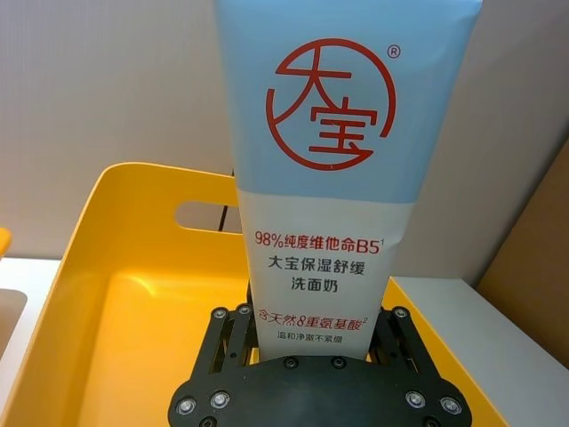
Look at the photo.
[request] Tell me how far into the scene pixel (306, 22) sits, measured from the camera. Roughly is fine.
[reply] 7 cm.
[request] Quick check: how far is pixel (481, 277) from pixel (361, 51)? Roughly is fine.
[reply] 61 cm.
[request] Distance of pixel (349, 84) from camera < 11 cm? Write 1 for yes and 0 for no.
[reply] 1
